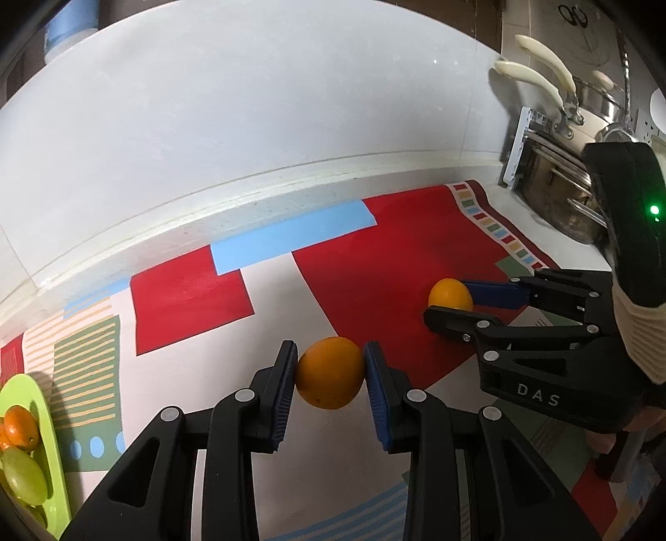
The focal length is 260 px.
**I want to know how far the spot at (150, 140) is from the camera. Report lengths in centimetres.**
14.7 cm

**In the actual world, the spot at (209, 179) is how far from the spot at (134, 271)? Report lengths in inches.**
4.5 in

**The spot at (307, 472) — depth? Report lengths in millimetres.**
110 mm

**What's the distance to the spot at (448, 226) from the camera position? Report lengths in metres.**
0.256 m

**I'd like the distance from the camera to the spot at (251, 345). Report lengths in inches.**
6.5 in

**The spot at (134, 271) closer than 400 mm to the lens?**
Yes

